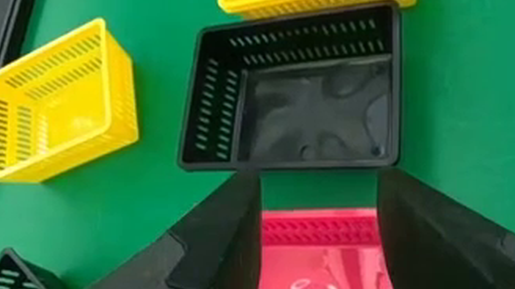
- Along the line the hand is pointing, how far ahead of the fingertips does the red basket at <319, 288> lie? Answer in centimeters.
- 17.7 cm
